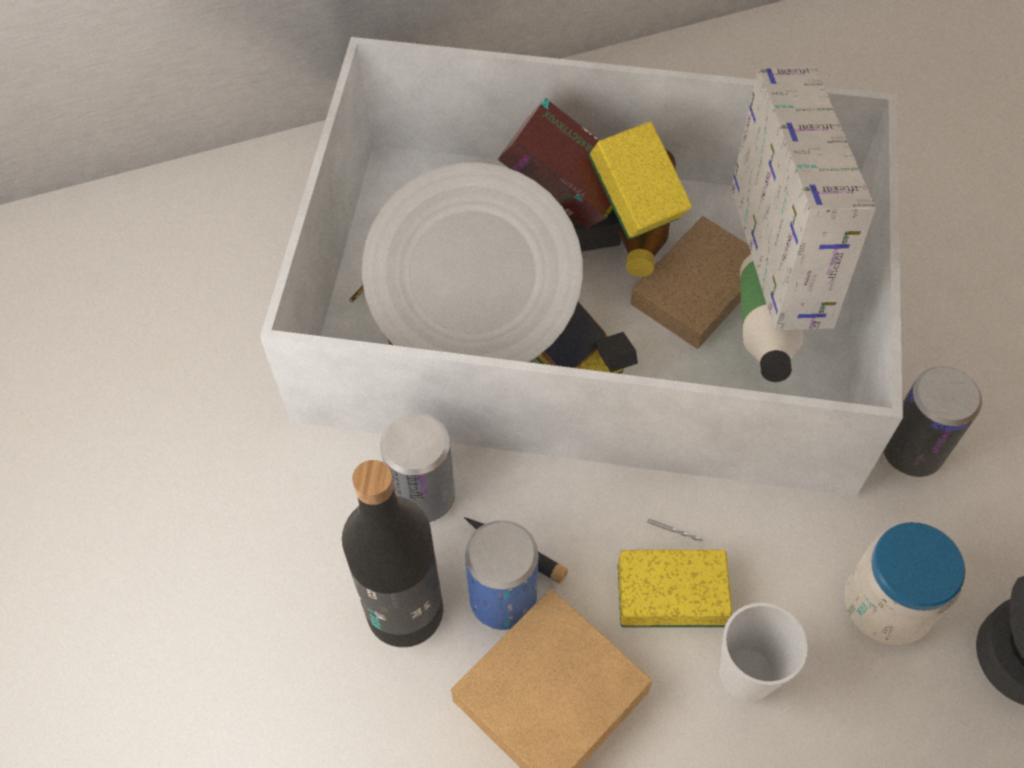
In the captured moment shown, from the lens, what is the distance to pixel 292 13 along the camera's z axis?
4.345ft

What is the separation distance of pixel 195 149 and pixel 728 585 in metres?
0.83

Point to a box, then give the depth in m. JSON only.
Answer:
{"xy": [694, 283], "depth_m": 1.309}

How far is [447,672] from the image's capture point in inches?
44.36

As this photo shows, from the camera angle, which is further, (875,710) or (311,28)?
(311,28)

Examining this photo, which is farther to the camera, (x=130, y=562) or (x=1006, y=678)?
(x=130, y=562)

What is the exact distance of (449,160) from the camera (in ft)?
4.73

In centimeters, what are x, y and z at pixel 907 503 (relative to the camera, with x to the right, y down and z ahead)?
(40.7, 12.3, 121.3)

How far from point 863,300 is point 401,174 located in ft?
1.84

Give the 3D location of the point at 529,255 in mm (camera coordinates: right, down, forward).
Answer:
(18, -134, 1231)

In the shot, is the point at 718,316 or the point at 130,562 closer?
the point at 130,562

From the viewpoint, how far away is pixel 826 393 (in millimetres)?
1275

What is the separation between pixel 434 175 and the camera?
1228mm

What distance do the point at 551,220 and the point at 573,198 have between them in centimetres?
6.5

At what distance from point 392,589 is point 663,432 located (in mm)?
323

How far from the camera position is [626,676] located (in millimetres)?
1080

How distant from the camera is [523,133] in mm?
1251

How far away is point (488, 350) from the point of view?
3.960 ft
